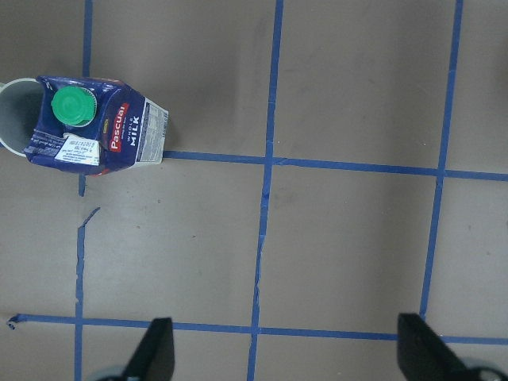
From the image, the width of the round green cap is estimated at 35 millimetres.
From the lens, the round green cap is about 292 millimetres away.
